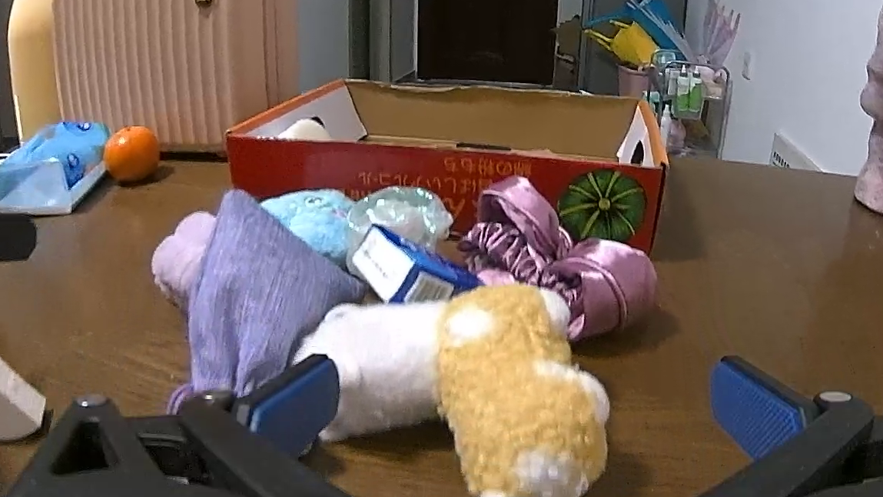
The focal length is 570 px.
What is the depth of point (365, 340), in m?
0.219
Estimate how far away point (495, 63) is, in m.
4.780
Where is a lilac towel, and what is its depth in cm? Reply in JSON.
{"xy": [263, 289], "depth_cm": 22.8}
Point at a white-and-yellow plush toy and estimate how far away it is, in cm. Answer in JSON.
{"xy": [527, 418], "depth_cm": 18.3}
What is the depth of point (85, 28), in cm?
48.0
